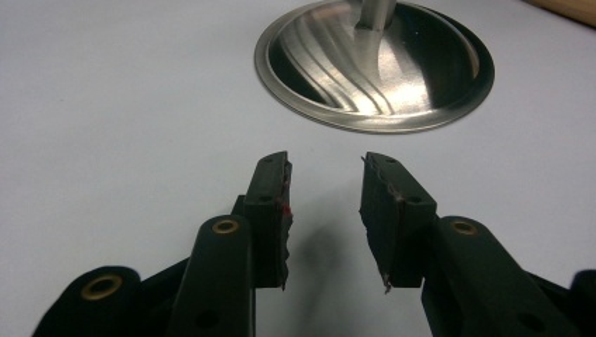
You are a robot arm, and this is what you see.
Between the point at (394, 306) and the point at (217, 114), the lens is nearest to the point at (394, 306).
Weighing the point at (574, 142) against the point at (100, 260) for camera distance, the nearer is the point at (100, 260).
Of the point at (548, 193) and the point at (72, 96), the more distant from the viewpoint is the point at (72, 96).
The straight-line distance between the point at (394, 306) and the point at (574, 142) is 12.5 cm.
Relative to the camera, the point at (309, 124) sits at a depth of 15.8 cm.
